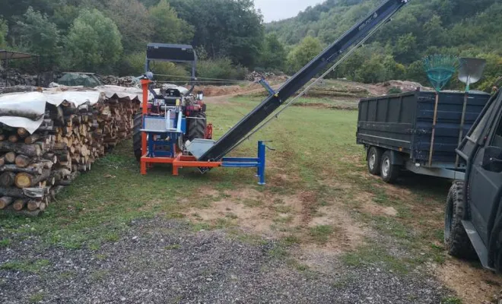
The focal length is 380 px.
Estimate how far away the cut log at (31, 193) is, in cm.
523.8
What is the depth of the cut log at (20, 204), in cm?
523.8
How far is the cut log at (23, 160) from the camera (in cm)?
529.7
